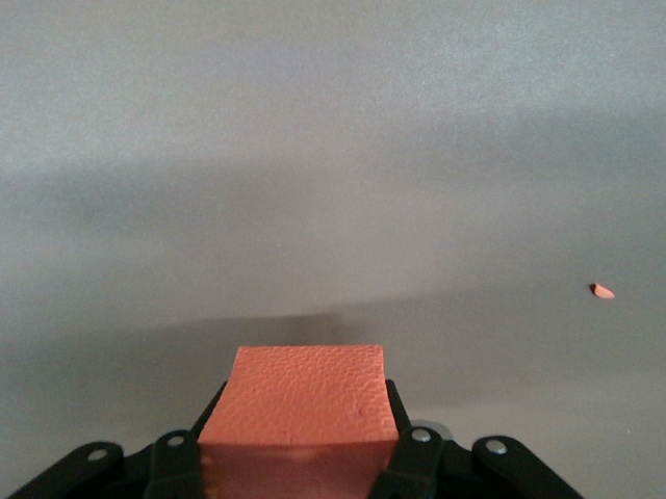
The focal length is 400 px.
tiny orange crumb pixel - 603,292
more distant: the surface at 375,426 or the orange block - the orange block
